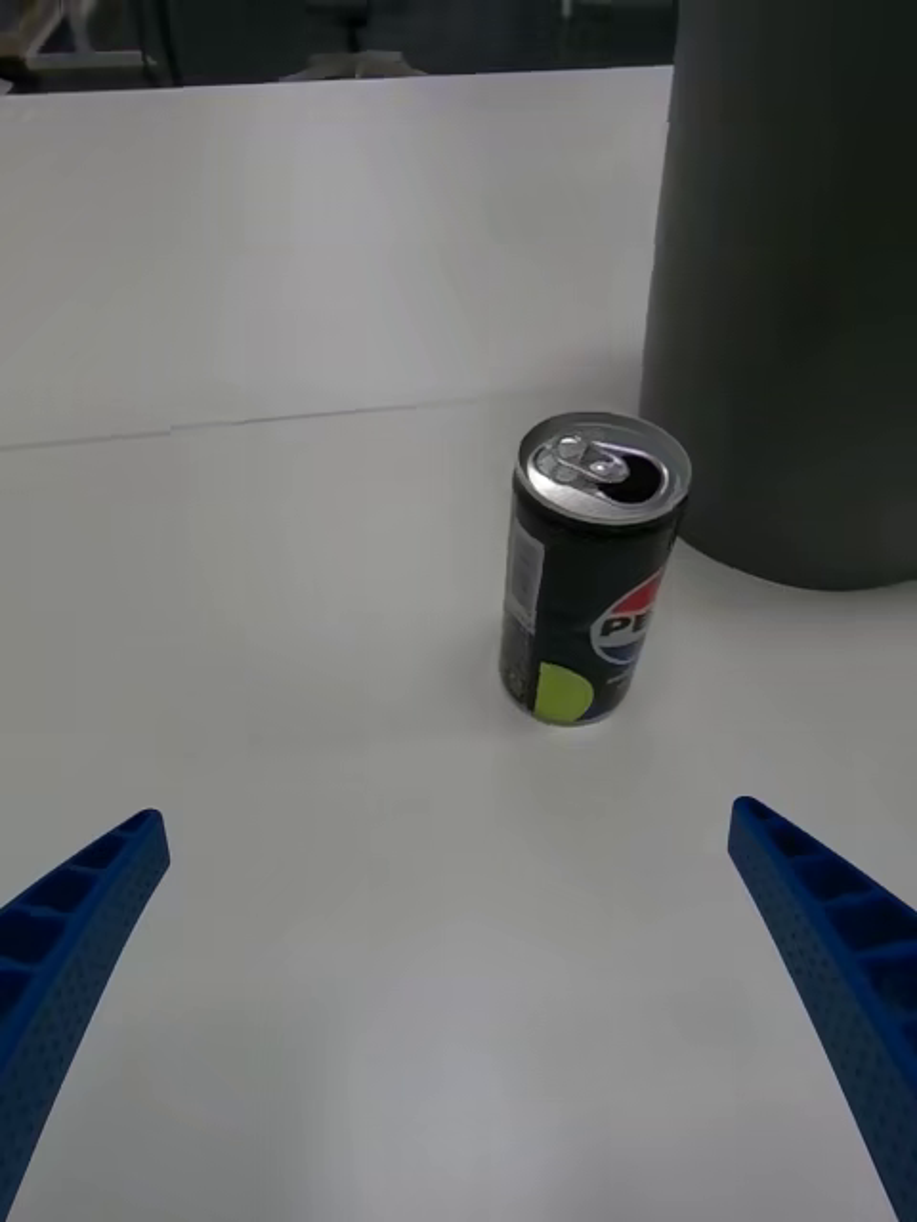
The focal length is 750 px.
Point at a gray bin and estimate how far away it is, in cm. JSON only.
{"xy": [795, 285], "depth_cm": 24.7}
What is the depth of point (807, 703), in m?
0.286
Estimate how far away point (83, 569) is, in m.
0.334
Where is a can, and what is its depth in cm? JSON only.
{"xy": [591, 569], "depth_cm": 22.2}
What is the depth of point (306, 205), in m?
0.586
